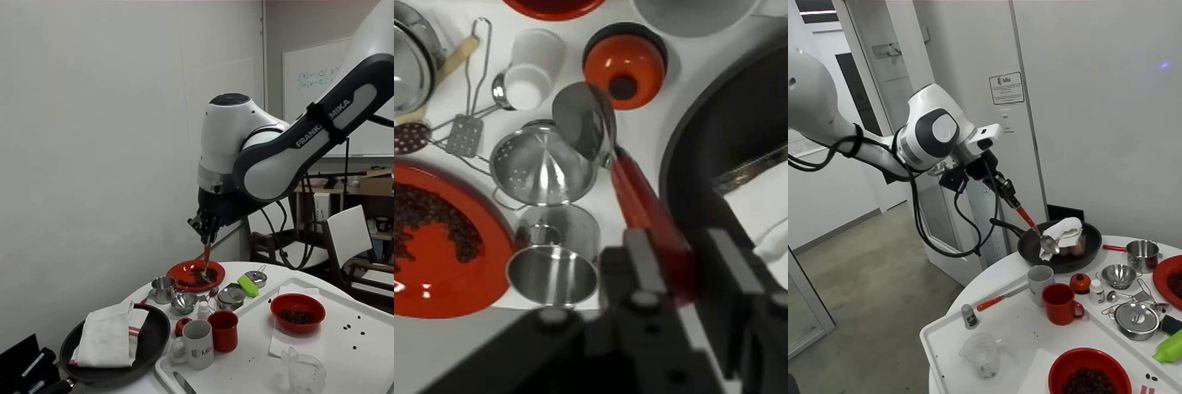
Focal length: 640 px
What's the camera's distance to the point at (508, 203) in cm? ~65.1cm
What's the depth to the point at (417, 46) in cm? ~49.3cm
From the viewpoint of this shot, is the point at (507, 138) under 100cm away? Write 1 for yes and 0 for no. 1
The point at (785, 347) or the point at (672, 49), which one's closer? the point at (785, 347)
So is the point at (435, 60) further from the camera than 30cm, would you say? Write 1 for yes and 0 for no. 1
